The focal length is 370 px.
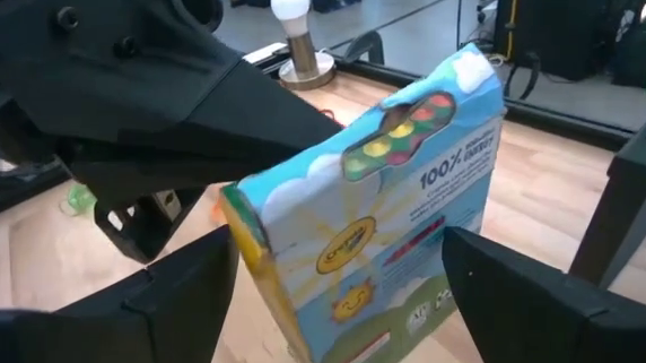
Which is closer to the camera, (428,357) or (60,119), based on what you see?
(60,119)

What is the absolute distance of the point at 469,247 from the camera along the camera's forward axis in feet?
0.31

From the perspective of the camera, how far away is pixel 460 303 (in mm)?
99

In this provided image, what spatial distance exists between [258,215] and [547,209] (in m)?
0.33

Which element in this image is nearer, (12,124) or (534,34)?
(12,124)

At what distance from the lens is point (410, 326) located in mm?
120

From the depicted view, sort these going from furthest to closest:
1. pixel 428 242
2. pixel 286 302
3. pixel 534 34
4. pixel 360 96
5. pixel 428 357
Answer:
pixel 534 34
pixel 360 96
pixel 428 357
pixel 428 242
pixel 286 302

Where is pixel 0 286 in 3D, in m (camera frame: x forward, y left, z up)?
(0.355, 0.323, -0.105)

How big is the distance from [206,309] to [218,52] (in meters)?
0.07

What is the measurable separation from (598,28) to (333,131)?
7.865 ft

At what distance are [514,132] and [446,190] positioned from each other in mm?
372

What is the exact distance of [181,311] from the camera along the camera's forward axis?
0.07 meters

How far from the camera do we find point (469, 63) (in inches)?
3.45

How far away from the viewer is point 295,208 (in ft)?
0.23

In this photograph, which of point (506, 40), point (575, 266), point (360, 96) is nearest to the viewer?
point (575, 266)

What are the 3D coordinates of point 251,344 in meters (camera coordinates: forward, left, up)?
(0.267, 0.053, -0.119)

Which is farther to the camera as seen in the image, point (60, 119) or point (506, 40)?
point (506, 40)

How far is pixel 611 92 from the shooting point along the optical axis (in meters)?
1.92

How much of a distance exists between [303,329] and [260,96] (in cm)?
6.0

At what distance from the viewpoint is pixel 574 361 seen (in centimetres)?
6.3

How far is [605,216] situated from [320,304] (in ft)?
0.54

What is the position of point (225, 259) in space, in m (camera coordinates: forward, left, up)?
(0.092, 0.025, -0.020)

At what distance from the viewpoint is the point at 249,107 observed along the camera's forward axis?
0.09 meters
